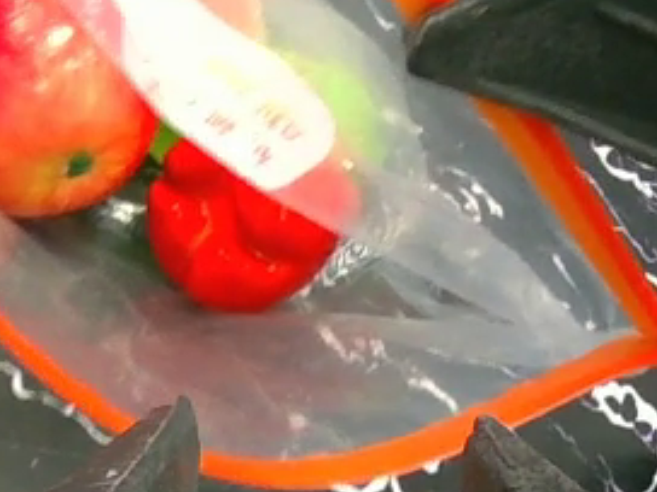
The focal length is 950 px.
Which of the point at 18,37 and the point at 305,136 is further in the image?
the point at 18,37

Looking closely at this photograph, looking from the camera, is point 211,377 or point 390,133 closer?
point 390,133

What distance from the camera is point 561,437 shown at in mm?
402

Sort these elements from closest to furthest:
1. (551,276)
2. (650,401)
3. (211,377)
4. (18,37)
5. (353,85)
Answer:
(353,85) < (551,276) < (18,37) < (211,377) < (650,401)

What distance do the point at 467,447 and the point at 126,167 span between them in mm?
185

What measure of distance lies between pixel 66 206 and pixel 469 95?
149 millimetres

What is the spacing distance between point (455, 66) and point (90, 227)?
0.589 feet

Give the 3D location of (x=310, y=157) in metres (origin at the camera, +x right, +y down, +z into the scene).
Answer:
(-0.004, -0.018, 0.199)

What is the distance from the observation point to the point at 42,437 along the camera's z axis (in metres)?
0.281

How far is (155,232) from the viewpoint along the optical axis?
1.000 ft

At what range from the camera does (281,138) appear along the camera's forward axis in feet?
0.644

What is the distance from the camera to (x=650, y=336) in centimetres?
20.8

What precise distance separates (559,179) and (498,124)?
0.68 inches

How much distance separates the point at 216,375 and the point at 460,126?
0.157 metres

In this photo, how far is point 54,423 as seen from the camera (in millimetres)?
285

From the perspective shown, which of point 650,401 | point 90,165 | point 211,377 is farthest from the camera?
point 650,401

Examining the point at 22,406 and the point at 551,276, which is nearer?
the point at 551,276

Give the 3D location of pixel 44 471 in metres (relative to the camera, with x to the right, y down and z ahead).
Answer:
(-0.084, 0.067, 0.277)

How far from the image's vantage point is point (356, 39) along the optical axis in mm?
186

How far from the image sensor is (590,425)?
415 mm

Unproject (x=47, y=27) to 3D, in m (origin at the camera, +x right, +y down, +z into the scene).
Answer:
(-0.074, -0.057, 0.255)

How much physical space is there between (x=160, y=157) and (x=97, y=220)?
3.1cm

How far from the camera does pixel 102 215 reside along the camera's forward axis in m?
0.328
